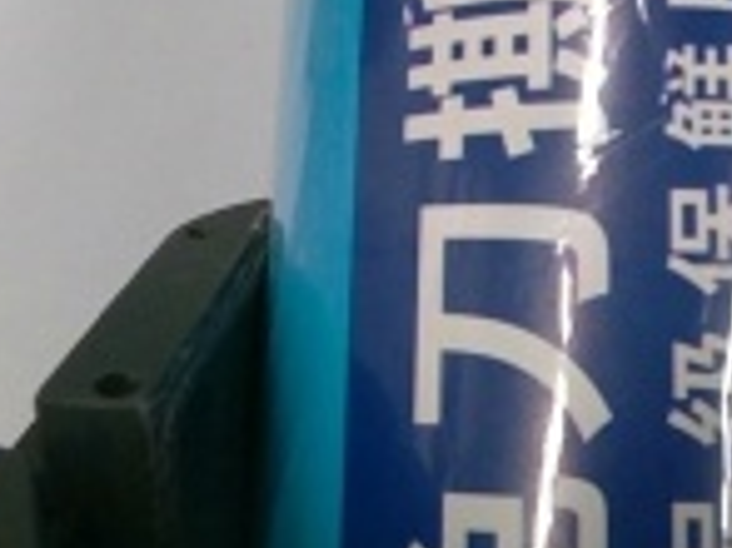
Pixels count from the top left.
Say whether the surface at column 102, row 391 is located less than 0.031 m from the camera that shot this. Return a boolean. False
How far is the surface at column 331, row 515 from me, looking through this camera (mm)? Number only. 72
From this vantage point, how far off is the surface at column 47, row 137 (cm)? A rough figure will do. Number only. 24
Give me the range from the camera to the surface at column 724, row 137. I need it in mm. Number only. 64
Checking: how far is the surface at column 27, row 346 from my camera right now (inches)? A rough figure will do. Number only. 9
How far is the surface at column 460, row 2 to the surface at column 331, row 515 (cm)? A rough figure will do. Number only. 3
